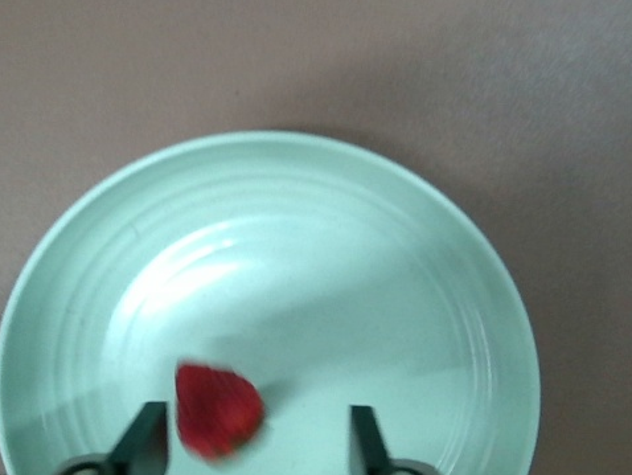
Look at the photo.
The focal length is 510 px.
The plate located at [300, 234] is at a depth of 19.7 centimetres.
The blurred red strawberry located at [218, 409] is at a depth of 17.0 centimetres.
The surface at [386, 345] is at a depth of 20.3 centimetres.
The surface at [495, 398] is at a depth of 19.4 centimetres.
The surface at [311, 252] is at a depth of 19.9 centimetres.
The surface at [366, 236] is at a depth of 19.5 centimetres.
